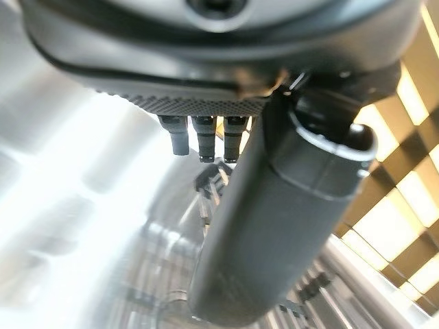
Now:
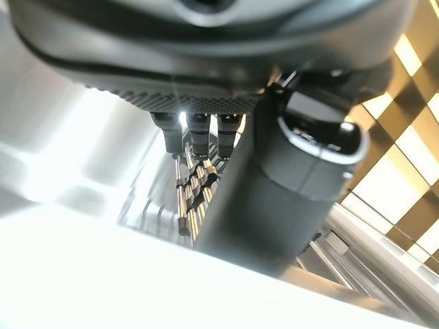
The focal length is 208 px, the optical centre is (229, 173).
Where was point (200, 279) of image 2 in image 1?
out of view
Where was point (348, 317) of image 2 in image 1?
out of view
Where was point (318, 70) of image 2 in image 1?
on the gripper
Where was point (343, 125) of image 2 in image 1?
on the gripper
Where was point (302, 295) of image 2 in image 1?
out of view
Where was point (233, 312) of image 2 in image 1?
out of view
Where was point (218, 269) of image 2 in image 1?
out of view
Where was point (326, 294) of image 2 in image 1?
out of view
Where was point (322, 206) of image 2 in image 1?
on the gripper
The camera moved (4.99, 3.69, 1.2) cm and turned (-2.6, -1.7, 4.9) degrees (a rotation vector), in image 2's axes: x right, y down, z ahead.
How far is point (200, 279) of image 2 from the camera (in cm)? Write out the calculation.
In image 1: out of view, so can't triangulate
Depth by eye ≈ 5.2 cm
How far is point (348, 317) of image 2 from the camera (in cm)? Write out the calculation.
In image 1: out of view, so can't triangulate
Depth by eye ≈ 7.5 cm
